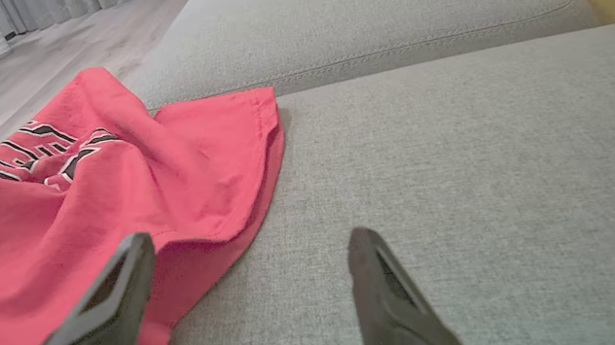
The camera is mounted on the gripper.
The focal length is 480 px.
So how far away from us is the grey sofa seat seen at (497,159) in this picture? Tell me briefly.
Estimated at 9.4 inches.
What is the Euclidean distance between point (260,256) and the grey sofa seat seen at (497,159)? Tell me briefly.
That's roughly 4.7 inches.
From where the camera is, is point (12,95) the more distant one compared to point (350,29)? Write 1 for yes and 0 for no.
1
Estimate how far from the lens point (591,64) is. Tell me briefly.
That's 11.9 inches.
